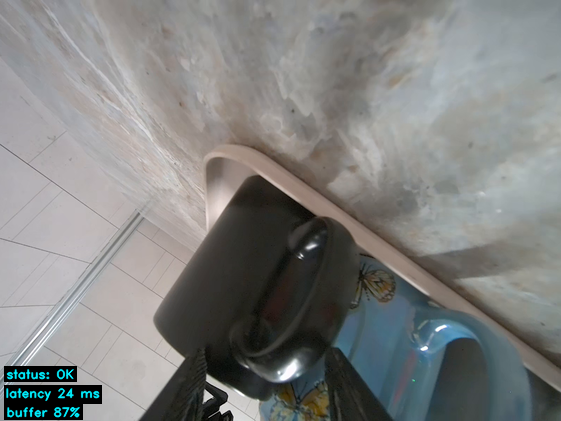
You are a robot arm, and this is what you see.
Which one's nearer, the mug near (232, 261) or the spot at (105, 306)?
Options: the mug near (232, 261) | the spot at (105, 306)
the mug near (232, 261)
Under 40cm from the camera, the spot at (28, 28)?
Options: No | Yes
Yes
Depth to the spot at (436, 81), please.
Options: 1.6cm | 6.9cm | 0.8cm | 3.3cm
6.9cm
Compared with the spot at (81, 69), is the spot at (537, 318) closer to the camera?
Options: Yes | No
Yes
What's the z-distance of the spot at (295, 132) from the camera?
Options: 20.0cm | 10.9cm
10.9cm
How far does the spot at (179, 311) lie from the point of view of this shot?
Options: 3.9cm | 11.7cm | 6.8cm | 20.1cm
11.7cm
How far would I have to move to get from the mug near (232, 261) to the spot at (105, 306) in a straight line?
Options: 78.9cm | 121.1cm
78.9cm
